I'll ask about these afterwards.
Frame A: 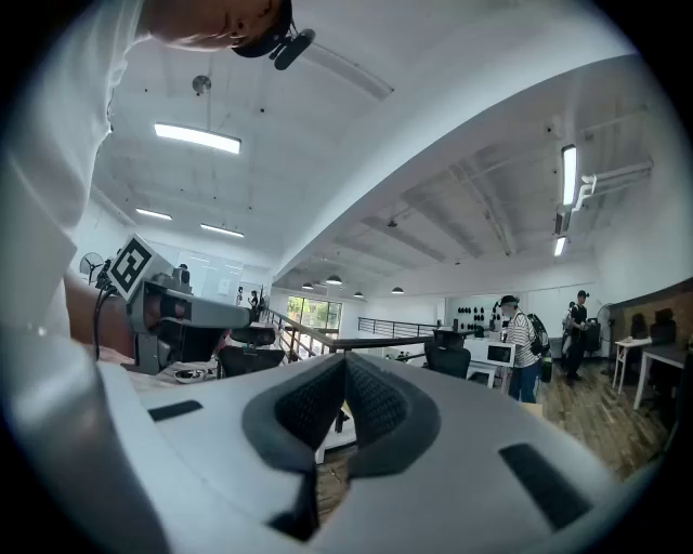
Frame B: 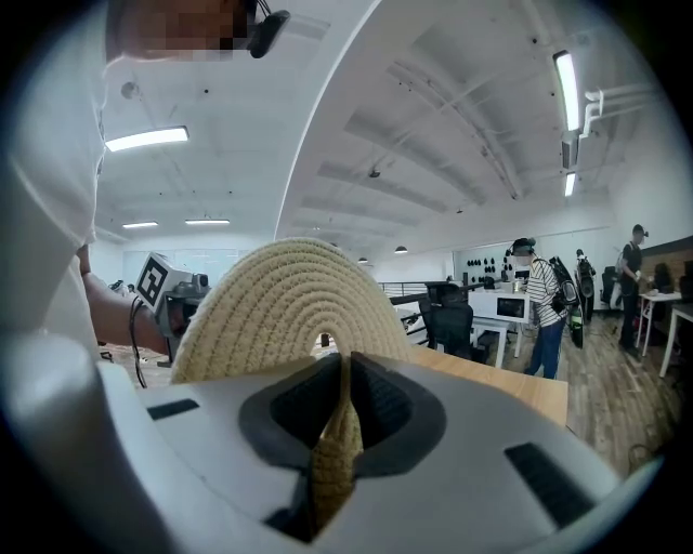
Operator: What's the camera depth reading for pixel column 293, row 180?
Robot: roughly 52.8 inches
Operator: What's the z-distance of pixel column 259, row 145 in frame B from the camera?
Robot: roughly 90.1 inches
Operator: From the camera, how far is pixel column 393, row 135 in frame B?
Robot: roughly 88.8 inches
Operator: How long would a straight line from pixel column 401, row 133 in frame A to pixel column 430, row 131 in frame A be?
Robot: roughly 12.3 inches
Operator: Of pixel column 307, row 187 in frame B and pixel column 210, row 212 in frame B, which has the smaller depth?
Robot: pixel column 307, row 187 in frame B
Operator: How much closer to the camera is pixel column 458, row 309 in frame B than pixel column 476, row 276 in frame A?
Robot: 160.3 inches
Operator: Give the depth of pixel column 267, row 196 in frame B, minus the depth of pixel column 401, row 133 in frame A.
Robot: 123.5 inches
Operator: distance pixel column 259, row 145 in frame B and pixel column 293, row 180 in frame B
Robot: roughly 79.4 inches
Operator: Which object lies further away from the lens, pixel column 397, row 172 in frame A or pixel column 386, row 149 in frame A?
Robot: pixel column 386, row 149 in frame A
